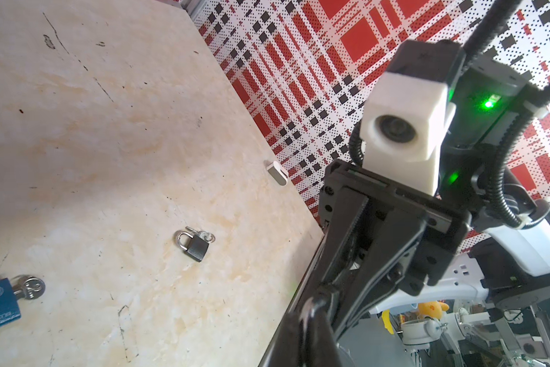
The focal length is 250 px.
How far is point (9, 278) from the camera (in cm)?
23.9
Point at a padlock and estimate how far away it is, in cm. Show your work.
Pixel: (197, 248)
Edge pixels: (177, 232), (205, 253)
Size in pixels = √((205 − 177)² + (253 − 232)²) = 35 px
True size ≈ 5.3 cm
Distance = focal length × true size / size in pixels = 250 × 5.3 / 35 = 37.9 cm
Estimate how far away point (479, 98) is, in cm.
17.6
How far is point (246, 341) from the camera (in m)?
0.40
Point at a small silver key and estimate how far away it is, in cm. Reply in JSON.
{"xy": [30, 288], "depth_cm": 24.2}
